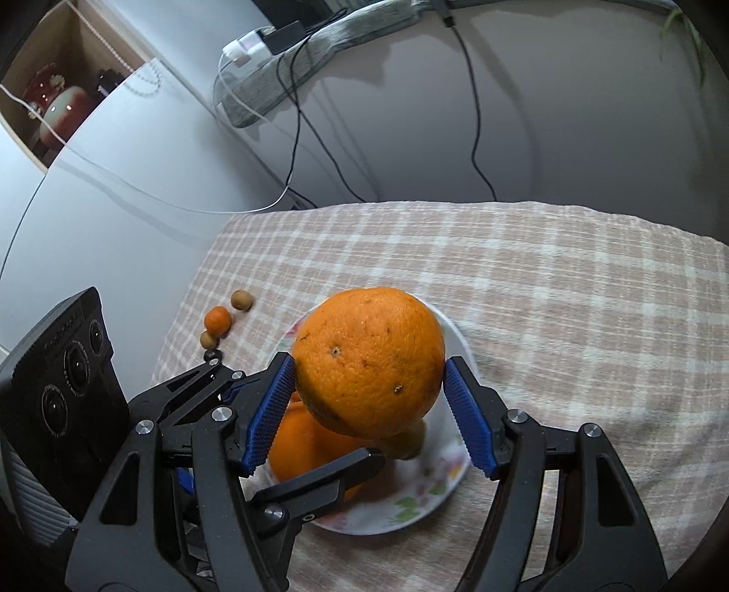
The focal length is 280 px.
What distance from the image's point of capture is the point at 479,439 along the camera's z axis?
0.232ft

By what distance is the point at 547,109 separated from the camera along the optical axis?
23.0 centimetres

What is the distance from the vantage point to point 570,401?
132 mm

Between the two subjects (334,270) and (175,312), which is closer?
(334,270)

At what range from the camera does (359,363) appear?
10.4 centimetres

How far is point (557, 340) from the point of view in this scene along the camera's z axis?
156 mm

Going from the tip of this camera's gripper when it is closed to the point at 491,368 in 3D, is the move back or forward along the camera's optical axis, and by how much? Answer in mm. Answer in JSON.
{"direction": "forward", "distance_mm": 43}

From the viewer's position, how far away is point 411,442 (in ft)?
0.500

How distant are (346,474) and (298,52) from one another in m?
0.432

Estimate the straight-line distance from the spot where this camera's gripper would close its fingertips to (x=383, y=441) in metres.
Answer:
0.060

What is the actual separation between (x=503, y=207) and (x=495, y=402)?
0.662 feet

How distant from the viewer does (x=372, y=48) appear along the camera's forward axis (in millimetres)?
251

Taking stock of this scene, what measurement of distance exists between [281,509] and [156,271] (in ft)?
1.698

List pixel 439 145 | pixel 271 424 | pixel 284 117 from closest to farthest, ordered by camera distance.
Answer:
1. pixel 271 424
2. pixel 439 145
3. pixel 284 117

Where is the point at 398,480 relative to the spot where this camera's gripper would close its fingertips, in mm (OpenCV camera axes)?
(19, 87, 19)

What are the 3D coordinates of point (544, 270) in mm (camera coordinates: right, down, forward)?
(135, -13, 183)

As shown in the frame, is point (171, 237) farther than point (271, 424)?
Yes

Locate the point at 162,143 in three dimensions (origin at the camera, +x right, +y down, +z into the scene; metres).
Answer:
(-0.389, -0.275, 0.376)

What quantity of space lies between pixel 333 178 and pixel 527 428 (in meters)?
0.555

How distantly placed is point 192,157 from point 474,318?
56.4 centimetres

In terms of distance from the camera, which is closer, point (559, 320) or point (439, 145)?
point (559, 320)

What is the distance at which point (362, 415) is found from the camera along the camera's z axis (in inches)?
4.03

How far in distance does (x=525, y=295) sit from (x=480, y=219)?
8.6 centimetres

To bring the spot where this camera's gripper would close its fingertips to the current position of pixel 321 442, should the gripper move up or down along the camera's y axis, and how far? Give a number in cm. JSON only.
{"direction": "down", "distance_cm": 5.1}

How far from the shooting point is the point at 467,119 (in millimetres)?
302

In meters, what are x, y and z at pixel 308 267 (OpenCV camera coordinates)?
(-0.066, -0.024, 0.314)

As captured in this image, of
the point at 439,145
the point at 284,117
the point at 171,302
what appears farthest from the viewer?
the point at 171,302
